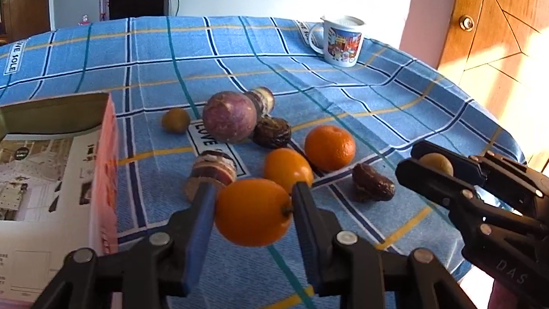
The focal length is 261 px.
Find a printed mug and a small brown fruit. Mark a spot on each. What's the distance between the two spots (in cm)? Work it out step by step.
Printed mug: pixel (341, 40), depth ≈ 48.4 cm
Small brown fruit: pixel (175, 121), depth ≈ 24.5 cm
Difference in the image plane ≈ 30.0 cm
Depth difference = 48.4 - 24.5 = 23.9 cm
Distance = √(difference in the image plane² + depth difference²) = √(30.0² + 23.9²) = 38.4 cm
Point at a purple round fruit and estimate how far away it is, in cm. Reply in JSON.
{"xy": [228, 116], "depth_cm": 22.6}
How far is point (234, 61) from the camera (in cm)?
45.0
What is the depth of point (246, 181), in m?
0.123
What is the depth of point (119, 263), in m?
0.067
